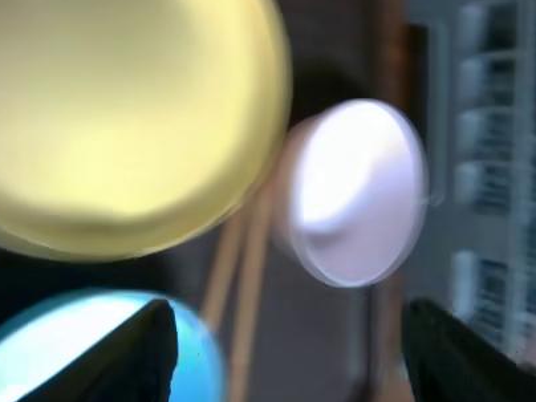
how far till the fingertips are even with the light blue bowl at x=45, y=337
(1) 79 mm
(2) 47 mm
(1)
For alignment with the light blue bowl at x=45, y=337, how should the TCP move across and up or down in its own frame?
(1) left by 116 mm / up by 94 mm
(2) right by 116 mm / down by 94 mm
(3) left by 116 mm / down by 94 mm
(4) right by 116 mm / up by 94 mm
(3)
